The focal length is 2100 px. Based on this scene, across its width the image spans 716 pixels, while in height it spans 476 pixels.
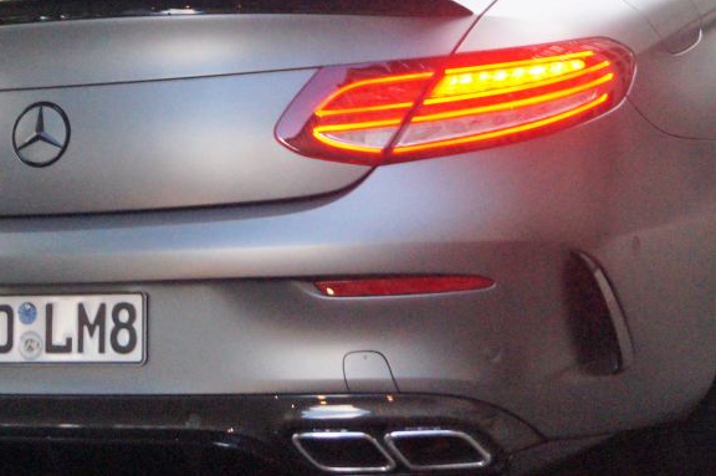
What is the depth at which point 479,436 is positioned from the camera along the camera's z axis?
3.45m

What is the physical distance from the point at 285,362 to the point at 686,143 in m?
0.94

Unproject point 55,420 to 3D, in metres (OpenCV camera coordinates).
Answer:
(-0.51, 0.31, 3.50)

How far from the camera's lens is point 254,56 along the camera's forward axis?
11.3 feet

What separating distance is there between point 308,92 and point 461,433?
2.00 feet

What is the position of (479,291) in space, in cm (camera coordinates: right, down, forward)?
(20, 9, 339)

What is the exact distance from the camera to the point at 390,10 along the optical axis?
3.47 m

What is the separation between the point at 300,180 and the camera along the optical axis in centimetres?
340

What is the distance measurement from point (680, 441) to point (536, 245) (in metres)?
0.87

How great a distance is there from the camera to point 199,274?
11.2ft

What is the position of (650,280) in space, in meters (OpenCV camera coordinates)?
(0.51, 0.07, 3.66)

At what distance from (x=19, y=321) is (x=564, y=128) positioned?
97 cm

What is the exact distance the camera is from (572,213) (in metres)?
3.47

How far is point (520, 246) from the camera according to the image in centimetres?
341

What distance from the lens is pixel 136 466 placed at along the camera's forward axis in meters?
3.56

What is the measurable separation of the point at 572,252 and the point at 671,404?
462mm

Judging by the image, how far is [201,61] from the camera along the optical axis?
348 cm

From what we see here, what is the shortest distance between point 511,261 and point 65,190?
0.76 m
